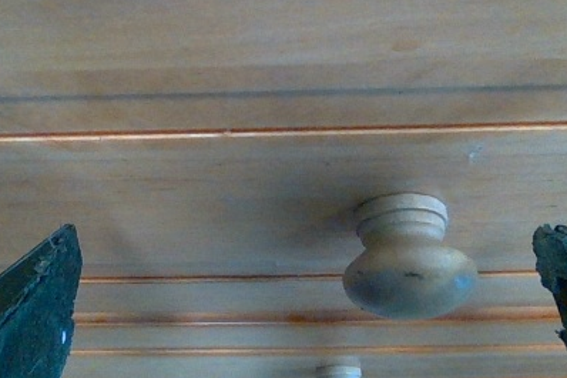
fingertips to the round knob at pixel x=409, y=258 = 0.019 metres
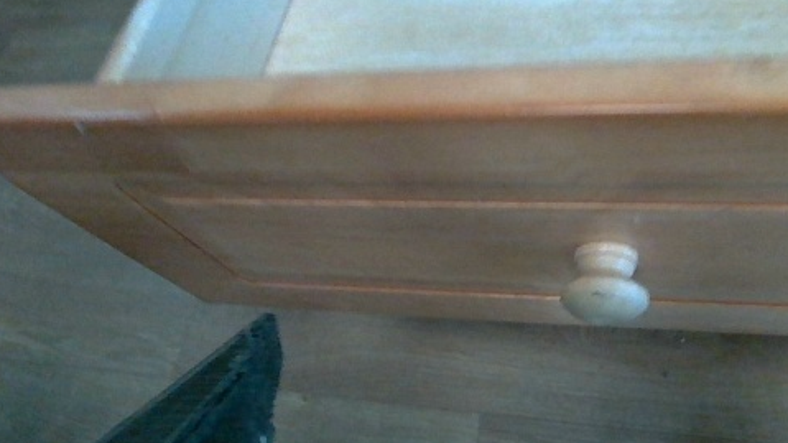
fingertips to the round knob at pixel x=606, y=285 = 0.082 metres
